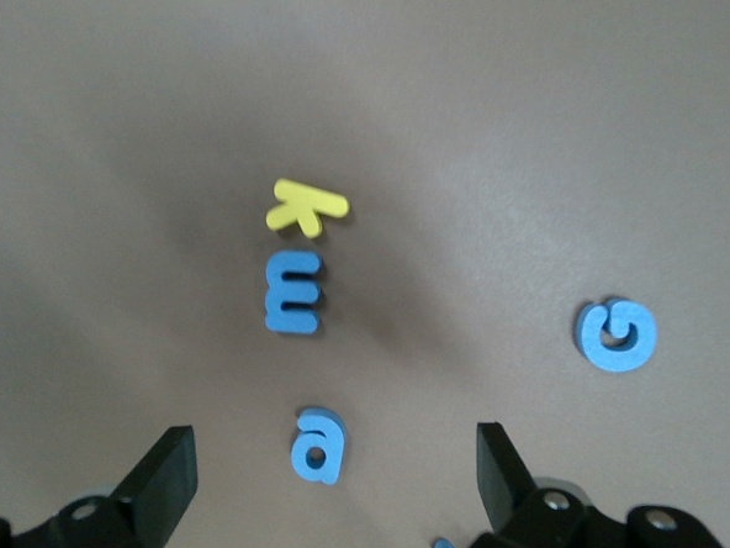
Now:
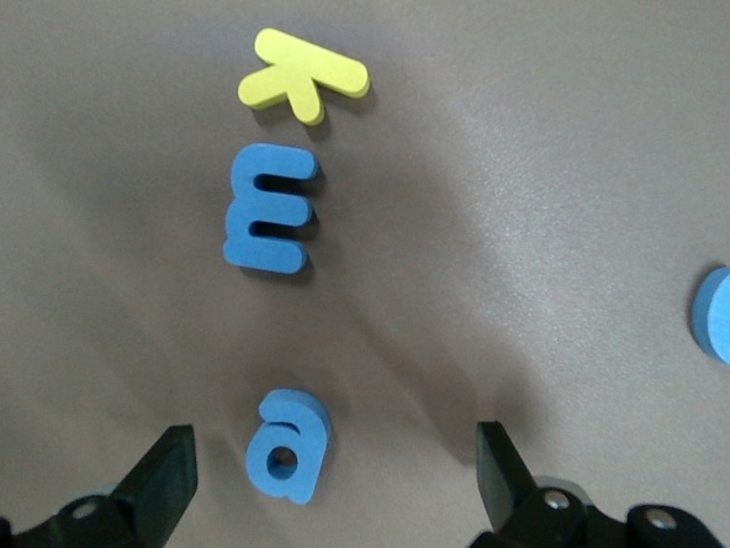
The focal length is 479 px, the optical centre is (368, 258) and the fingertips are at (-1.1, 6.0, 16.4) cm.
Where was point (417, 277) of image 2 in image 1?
[394, 326]
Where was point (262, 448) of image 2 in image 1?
[301, 449]
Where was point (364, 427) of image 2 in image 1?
[369, 430]
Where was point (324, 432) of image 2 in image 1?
[342, 435]
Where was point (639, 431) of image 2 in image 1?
[551, 415]
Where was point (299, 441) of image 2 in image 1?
[325, 442]
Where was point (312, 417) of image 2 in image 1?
[333, 426]
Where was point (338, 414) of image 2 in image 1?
[350, 423]
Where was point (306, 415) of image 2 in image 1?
[329, 424]
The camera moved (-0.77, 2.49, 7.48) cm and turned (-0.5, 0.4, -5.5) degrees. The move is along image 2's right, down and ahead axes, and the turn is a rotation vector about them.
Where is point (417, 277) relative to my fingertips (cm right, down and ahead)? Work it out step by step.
Match in image 1: (394, 326)
Lens distortion: small
Without the rotation = (394, 326) rotated by (0.5, -0.4, 5.5) degrees = (384, 324)
Disparity in y = 324 - 277 = 47 px
Pixels from centre = 324 - 258 = 66 px
Depth = (focal length · move down - pixels from centre · move ahead) / disparity = (479 · 2.49 - 66 · 7.48) / 47 = (1192.71 - 493.68) / 47 = 699.03 / 47 = 14.9 cm
Right of the camera = (x - centre x) · depth / focal length = (417 - 368) · 14.9 / 479 = 1.5 cm
Down from the camera = (y - centre y) · depth / focal length = (277 - 258) · 14.9 / 479 = 0.6 cm
Offset = (right, down, depth) - fingertips = (1.5, 0.6, 14.9) - (-1.1, 6.0, 16.4) = (2.6, -5.4, -1.5) cm
Between the fingers? no
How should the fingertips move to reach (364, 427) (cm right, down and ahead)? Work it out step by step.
Match in image 1: (369, 430)
Lens distortion: small, but the shift is too small to rely on once the turn is undone
Depth ≈ 15.2 cm
Right of the camera = (x - centre x) · depth / focal length = (364 - 368) · 15.2 / 479 = -0.1 cm
Down from the camera = (y - centre y) · depth / focal length = (427 - 258) · 15.2 / 479 = 5.4 cm
Offset = (right, down, depth) - fingertips = (-0.1, 5.4, 15.2) - (-1.1, 6.0, 16.4) = (1.0, -0.6, -1.2) cm
Between the fingers? yes
